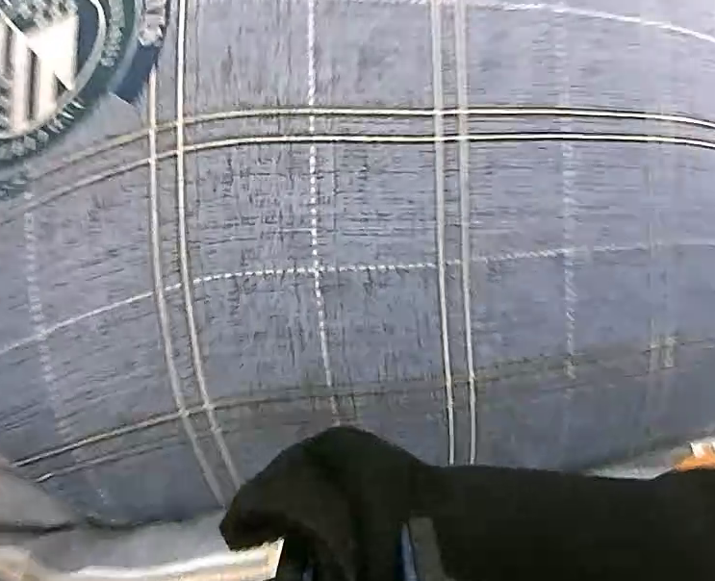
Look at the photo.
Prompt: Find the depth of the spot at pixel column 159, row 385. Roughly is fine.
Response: About 0.29 metres

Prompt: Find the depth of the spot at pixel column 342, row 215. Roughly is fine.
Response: About 0.30 metres

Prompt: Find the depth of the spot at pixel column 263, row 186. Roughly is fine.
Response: About 0.29 metres

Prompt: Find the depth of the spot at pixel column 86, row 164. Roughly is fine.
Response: About 0.27 metres

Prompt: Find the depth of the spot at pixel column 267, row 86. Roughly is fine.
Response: About 0.28 metres

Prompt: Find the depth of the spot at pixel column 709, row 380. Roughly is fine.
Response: About 0.38 metres

